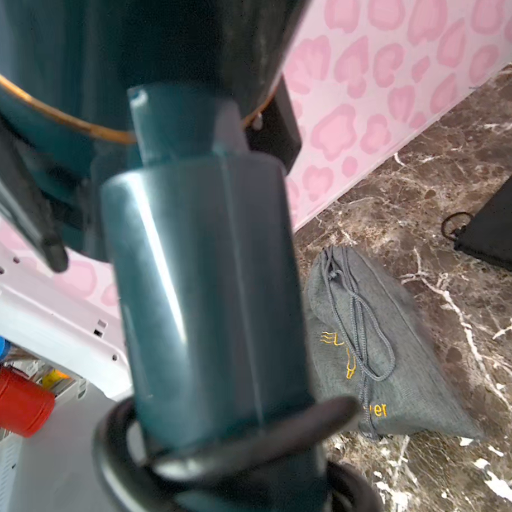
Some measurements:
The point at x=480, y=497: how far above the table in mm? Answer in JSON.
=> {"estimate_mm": 0}
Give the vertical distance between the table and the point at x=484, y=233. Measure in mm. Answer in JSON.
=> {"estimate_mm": 17}
